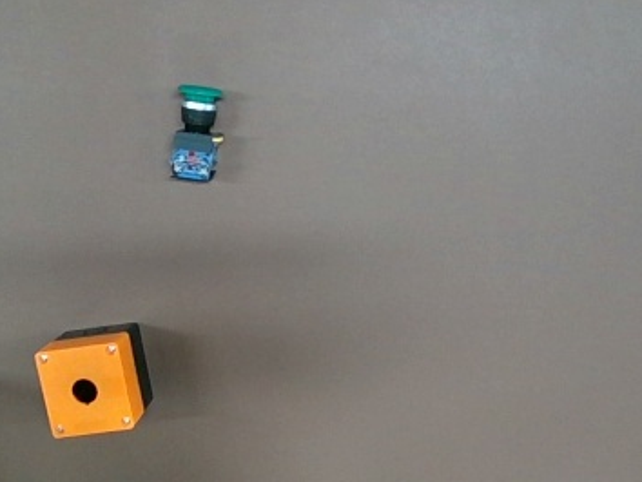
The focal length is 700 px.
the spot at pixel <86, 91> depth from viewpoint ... 24.2in
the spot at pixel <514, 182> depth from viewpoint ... 24.1in
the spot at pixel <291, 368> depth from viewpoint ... 25.6in
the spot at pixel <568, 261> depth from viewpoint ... 24.5in
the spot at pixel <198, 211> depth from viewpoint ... 24.7in
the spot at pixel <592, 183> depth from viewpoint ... 24.0in
